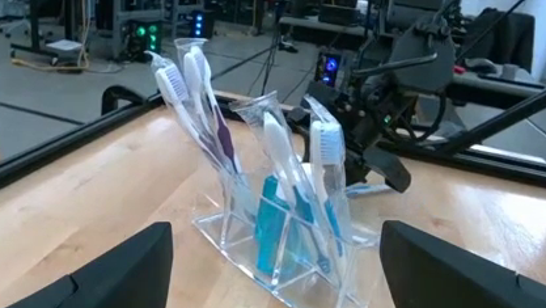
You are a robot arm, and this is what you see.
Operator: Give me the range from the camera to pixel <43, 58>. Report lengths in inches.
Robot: It's roughly 138 in from the lens.
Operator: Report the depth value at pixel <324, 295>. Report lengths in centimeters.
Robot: The depth is 36 cm.
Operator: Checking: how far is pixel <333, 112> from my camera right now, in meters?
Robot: Roughly 0.45 m.
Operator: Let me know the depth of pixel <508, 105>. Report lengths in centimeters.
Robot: 112 cm, roughly.
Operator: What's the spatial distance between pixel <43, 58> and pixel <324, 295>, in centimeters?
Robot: roughly 385 cm
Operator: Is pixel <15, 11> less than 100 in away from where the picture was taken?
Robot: no
